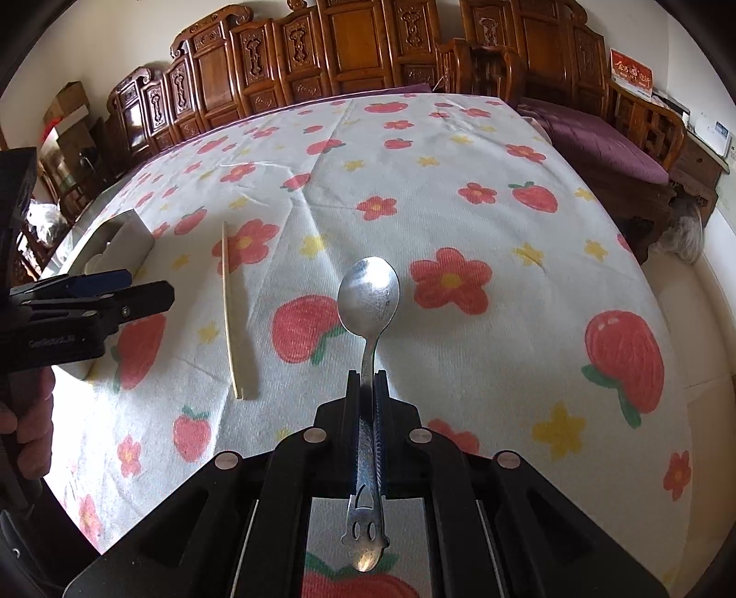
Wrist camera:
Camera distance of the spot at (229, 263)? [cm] Around 23 cm
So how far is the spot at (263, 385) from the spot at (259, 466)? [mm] Around 92 mm
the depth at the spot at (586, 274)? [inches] Around 7 in
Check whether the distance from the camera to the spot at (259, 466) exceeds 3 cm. Yes
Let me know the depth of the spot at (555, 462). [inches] Around 4 in
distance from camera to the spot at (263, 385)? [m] Around 0.16 m
